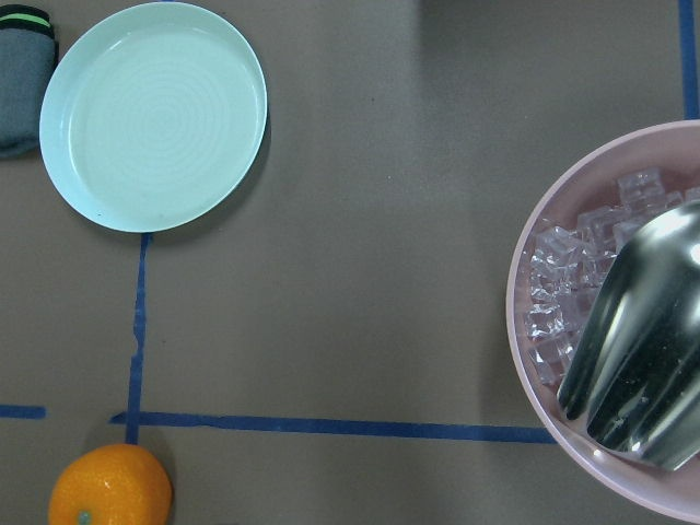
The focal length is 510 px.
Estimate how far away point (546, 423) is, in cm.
25.3
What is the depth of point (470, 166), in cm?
37.2
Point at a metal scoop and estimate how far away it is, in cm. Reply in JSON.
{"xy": [630, 385], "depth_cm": 27.2}
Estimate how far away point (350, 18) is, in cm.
40.0
